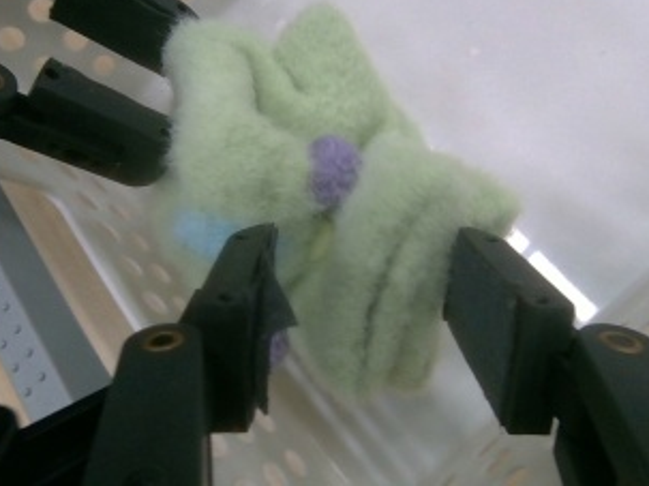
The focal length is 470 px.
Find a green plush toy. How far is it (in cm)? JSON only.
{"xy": [300, 155], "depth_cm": 9.7}
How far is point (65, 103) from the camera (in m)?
0.102
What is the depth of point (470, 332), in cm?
8.6
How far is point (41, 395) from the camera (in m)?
0.091
